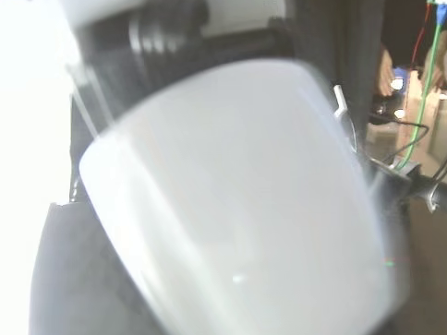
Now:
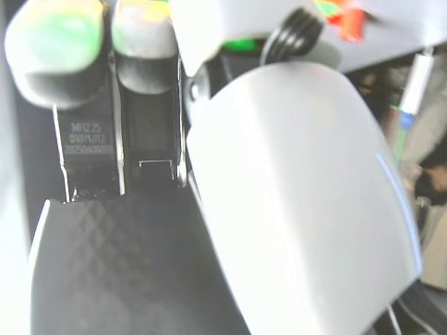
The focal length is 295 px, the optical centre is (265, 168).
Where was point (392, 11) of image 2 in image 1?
out of view
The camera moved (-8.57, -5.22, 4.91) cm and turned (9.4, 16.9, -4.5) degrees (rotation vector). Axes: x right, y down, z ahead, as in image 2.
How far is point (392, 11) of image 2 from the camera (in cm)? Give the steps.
Match in image 1: out of view, so can't triangulate
Estimated depth ≈ 33.3 cm
